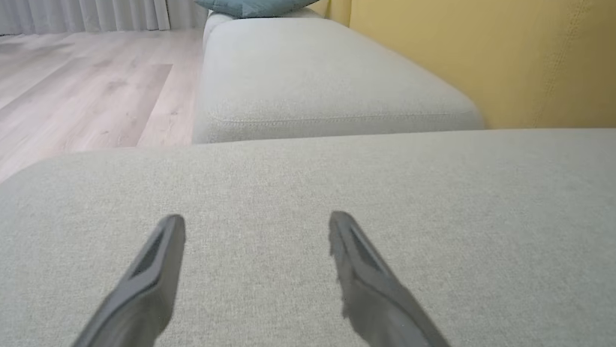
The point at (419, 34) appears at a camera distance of 1.066 m.
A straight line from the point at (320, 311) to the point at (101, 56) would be 2.802 m long.
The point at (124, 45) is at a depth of 2.781 m.
